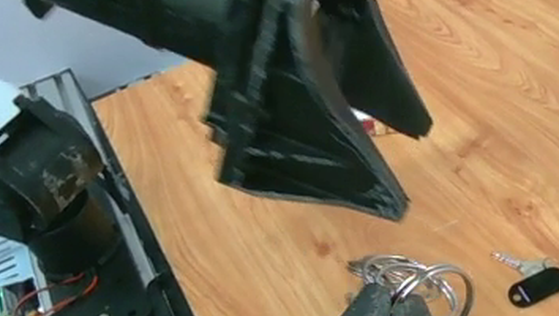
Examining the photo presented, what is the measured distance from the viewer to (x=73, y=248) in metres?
0.58

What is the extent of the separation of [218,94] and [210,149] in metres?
0.39

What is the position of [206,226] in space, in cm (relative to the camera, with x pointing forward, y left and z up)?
(61.9, 6.2, -6.1)

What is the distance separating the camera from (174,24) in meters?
0.31

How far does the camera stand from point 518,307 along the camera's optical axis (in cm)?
47.6

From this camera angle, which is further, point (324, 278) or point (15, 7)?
point (15, 7)

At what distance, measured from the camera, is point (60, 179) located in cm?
52.7

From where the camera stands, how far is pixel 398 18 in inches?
31.33

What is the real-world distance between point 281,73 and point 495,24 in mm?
537

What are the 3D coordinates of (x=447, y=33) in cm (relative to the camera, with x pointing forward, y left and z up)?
(75.0, -18.8, 13.9)

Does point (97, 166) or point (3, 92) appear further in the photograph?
point (97, 166)

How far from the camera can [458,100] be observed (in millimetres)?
665

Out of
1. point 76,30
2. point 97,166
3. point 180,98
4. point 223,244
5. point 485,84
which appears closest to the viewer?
point 97,166

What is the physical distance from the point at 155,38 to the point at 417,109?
141 mm

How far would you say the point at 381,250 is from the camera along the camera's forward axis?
0.55 metres

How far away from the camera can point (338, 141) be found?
29.6 centimetres

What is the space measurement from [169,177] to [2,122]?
191 millimetres

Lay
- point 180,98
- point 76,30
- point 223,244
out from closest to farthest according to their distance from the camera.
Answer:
point 223,244 → point 180,98 → point 76,30

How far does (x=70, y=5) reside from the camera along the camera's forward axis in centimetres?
32.5

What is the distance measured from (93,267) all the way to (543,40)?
1.635 ft

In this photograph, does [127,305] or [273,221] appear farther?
[273,221]

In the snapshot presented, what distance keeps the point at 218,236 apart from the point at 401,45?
30.7cm

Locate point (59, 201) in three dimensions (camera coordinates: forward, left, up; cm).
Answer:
(53.4, 15.6, -3.3)
